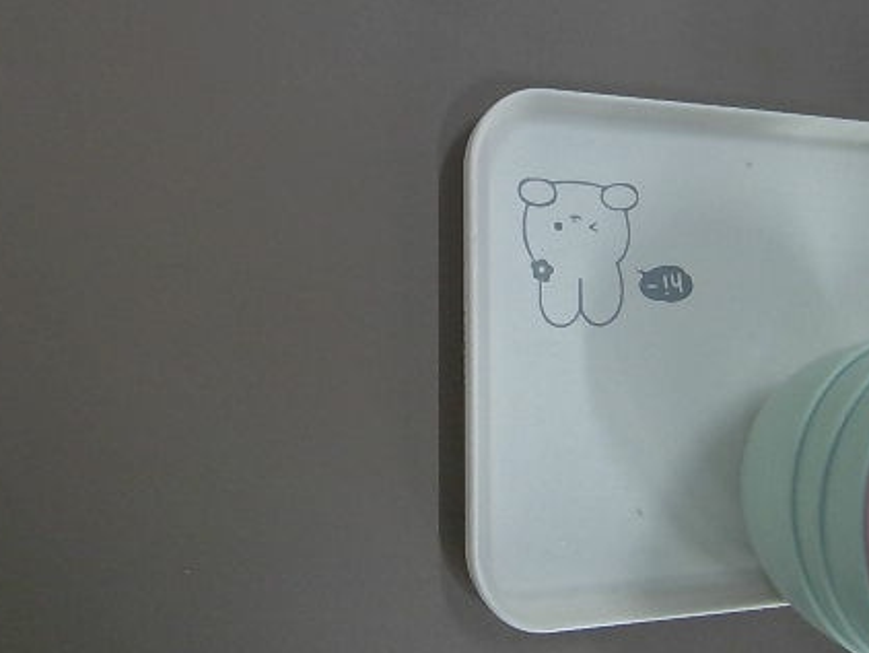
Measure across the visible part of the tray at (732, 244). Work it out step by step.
Physical size ≈ 22.3 cm
Edges: (727, 108), (727, 610)
Size in the image = 610 - 108 = 502 px
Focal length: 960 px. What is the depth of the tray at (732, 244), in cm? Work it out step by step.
Distance from the camera = focal length · physical size / size in the image = 960 · 22.3 / 502 = 42.6 cm
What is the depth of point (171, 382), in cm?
35.1
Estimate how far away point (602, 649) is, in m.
0.40
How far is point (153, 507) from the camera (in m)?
0.35
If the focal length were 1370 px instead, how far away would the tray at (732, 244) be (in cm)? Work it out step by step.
Distance from the camera = focal length · physical size / size in the image = 1370 · 22.3 / 502 = 60.9 cm
